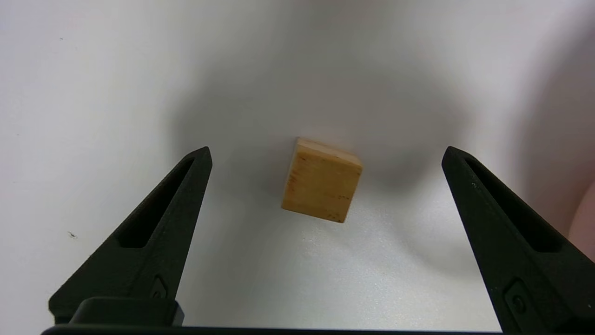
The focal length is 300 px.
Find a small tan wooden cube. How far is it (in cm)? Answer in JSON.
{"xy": [322, 181], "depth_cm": 11.2}
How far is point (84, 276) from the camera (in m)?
0.064
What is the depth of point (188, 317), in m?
0.155
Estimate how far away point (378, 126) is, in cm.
13.3
